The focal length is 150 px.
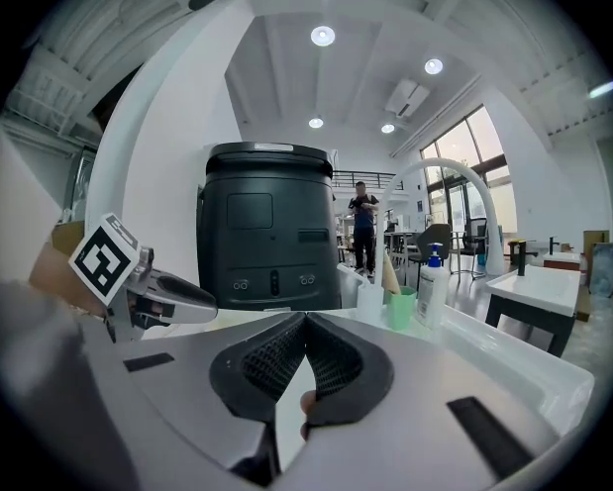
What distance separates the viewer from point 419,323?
295mm

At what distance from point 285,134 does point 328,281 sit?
6.408m

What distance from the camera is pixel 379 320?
309 mm

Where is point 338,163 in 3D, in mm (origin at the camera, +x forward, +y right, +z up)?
(5497, 1283, 3298)

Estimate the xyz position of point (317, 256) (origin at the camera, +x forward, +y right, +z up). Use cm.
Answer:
(54.6, 4.0, -4.2)

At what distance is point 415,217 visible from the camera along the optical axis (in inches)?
197.79

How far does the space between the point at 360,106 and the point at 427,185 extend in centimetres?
374.0

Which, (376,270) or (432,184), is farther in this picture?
(432,184)

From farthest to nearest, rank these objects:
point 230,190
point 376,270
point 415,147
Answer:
1. point 415,147
2. point 230,190
3. point 376,270

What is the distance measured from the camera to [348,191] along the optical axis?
568.0 centimetres

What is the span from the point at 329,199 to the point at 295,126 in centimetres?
628.0

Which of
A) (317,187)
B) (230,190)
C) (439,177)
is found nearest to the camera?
(230,190)

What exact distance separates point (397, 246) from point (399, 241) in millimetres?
97

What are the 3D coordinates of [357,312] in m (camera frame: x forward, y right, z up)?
(0.314, 0.114, -0.152)

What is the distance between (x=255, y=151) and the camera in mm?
427

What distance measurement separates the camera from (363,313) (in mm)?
296

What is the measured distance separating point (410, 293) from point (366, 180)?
646.1 cm

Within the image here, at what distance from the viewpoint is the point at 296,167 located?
518 mm

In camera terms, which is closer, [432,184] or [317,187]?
[317,187]

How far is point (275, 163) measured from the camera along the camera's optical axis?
0.489m

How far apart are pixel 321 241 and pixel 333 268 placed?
124mm

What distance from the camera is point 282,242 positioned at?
506 mm

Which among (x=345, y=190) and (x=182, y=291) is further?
(x=345, y=190)
